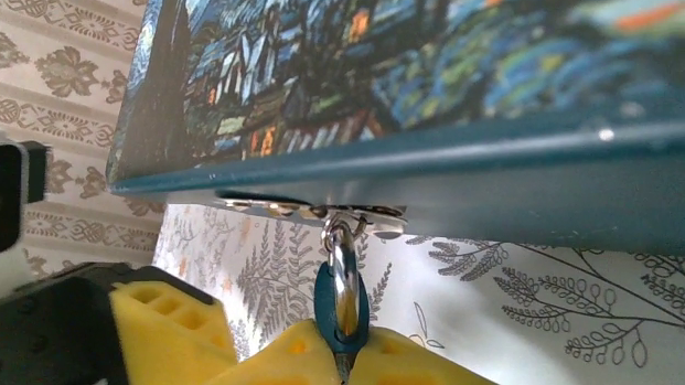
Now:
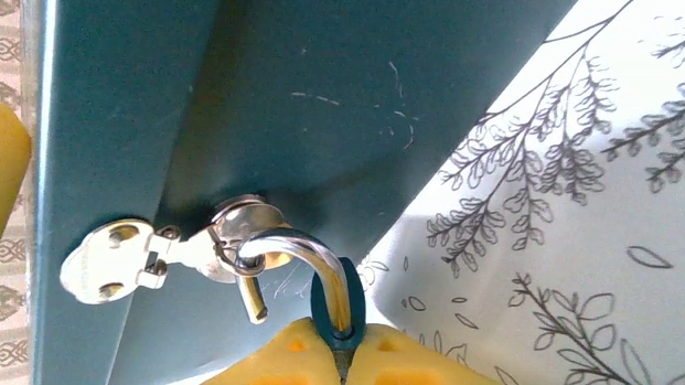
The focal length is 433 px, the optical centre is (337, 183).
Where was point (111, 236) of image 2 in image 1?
out of view
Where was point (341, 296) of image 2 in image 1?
moved
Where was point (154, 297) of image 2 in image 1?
out of view
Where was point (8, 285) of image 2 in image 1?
[97, 168]
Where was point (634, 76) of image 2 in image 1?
out of view
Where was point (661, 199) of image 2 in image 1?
out of view
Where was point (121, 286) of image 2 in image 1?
out of view
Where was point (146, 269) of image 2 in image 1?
out of view
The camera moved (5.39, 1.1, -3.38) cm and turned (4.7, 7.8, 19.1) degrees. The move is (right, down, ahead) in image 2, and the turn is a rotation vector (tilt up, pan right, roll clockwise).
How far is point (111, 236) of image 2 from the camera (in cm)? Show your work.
Match in image 1: out of view, so can't triangulate
Depth: about 6.3 cm
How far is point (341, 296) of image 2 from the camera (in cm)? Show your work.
Match in image 1: it moved, so can't triangulate
Depth: about 8.0 cm
